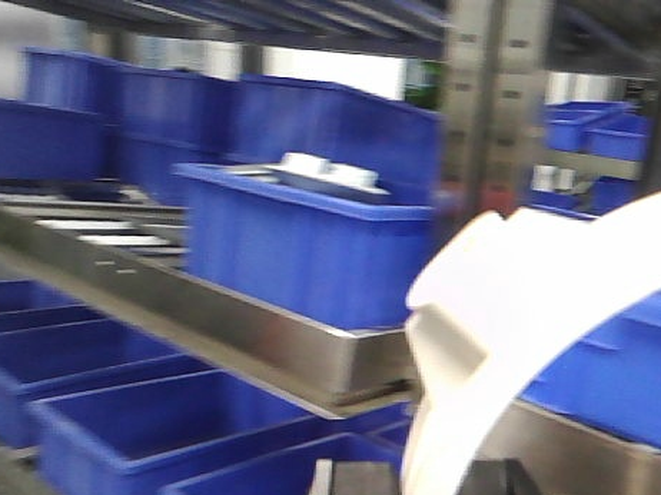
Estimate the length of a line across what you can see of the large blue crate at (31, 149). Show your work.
Actual span ≈ 17.8 cm
Opposite edges: (30, 178), (33, 105)
Span in the image = √((33 - 30)² + (178 - 105)²) = 73 px
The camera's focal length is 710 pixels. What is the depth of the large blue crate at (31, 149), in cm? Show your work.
Depth = focal length · actual span / span in the image = 710 · 17.8 / 73 = 173.1 cm
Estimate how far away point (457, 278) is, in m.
0.120
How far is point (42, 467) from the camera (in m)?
1.572
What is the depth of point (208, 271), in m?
1.030
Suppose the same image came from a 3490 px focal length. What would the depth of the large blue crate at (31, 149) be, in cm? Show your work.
Depth = focal length · actual span / span in the image = 3490 · 17.8 / 73 = 851.0 cm
